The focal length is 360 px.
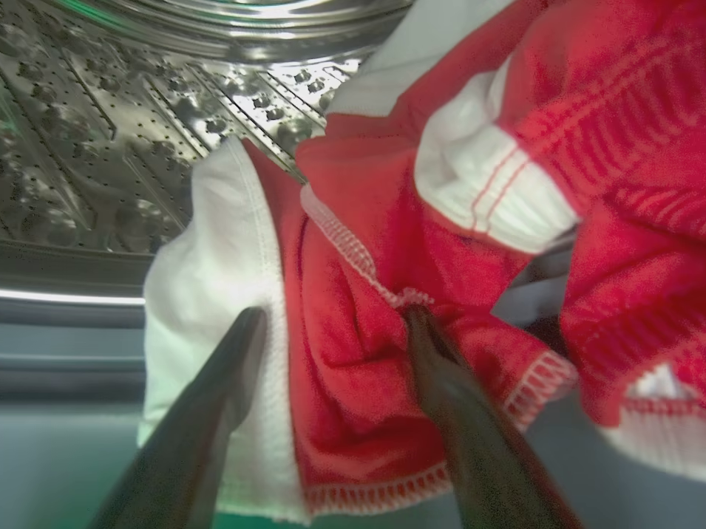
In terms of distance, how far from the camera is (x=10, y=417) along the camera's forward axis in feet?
0.321

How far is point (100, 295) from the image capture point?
0.414 feet

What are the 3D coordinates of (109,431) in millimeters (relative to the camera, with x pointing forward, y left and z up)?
(107, 76, -52)

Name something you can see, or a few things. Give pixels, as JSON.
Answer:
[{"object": "steel drum", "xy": [46, 146]}]

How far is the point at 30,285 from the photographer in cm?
11.8

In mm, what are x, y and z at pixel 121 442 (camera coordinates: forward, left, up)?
(107, 72, -56)

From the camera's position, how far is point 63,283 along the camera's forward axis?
12.4 centimetres

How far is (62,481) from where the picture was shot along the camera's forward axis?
0.320 feet

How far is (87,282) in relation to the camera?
0.128 meters

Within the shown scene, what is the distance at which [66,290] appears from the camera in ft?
0.402

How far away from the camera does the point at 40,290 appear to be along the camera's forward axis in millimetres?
118

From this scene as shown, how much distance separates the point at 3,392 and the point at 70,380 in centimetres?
1.8
